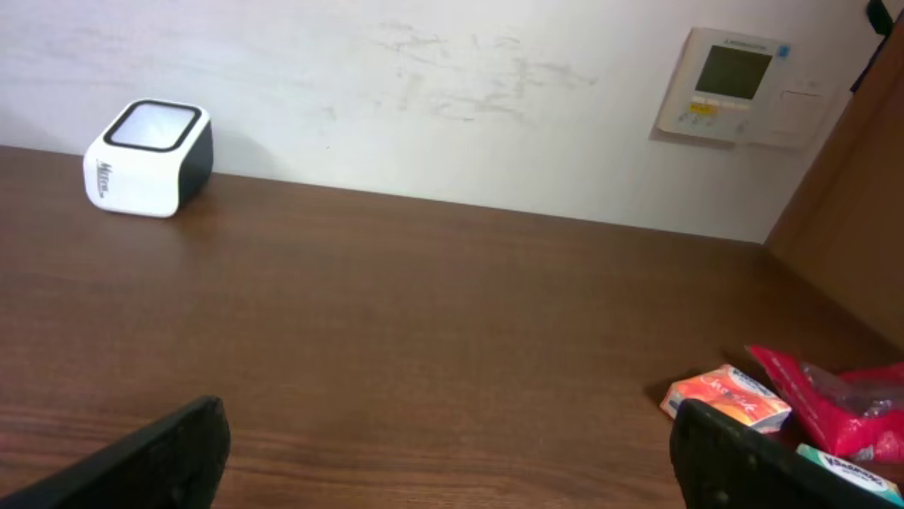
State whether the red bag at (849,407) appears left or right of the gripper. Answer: right
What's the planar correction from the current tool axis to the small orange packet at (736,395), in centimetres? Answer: right 21.5 / down 16.7
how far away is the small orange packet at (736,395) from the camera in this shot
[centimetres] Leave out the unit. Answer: 34.1
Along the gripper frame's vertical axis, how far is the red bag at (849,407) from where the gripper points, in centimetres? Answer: down 16.8
